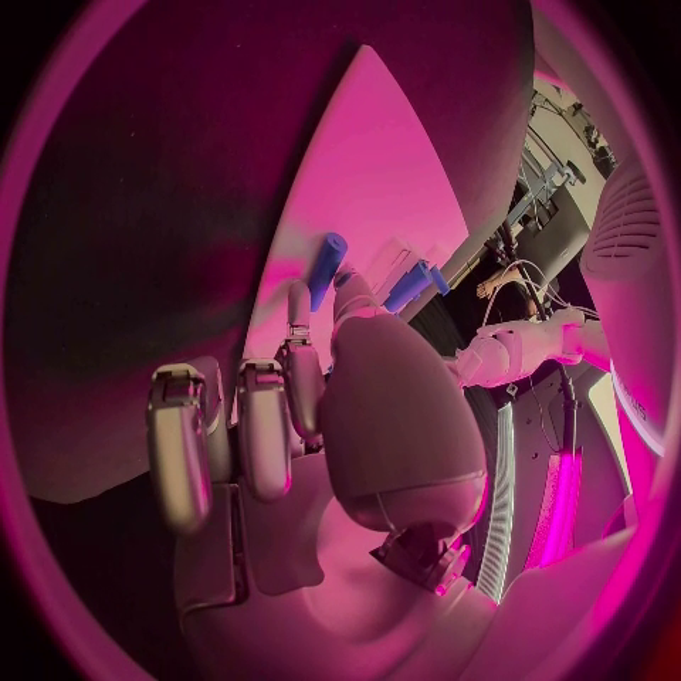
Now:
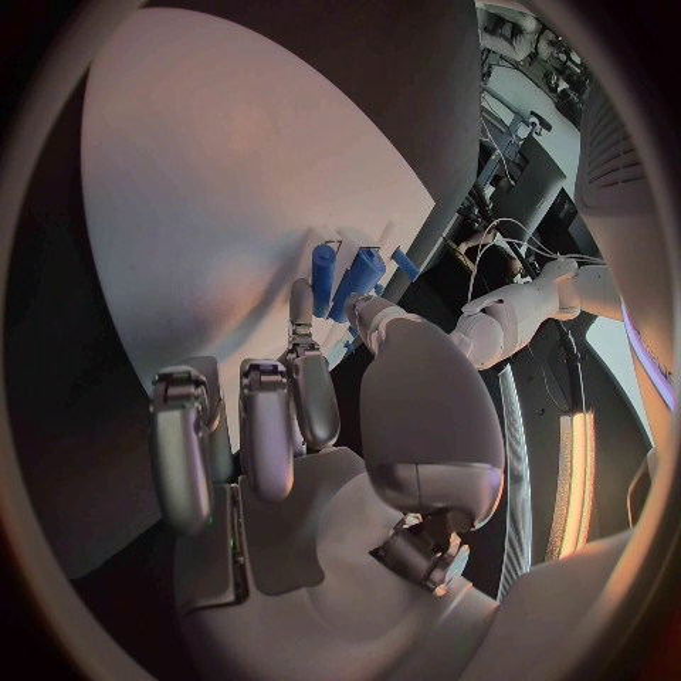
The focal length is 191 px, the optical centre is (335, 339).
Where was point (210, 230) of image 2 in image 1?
[352, 213]
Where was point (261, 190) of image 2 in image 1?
[383, 200]
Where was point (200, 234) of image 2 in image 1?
[347, 213]
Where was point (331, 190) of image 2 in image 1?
[413, 212]
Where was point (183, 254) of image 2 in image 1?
[333, 221]
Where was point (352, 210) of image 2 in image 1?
[418, 228]
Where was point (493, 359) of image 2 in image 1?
[496, 380]
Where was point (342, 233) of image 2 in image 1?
[410, 242]
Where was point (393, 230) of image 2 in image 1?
[436, 249]
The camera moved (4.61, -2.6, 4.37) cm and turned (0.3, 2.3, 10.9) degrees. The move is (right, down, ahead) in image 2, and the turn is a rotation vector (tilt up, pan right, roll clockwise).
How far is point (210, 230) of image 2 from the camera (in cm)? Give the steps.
Same point in image 1: (352, 213)
Lens distortion: too large to triangulate
Estimated depth ≈ 6.5 cm
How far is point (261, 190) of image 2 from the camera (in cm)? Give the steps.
Same point in image 1: (383, 200)
Lens distortion: too large to triangulate
Estimated depth ≈ 7.2 cm
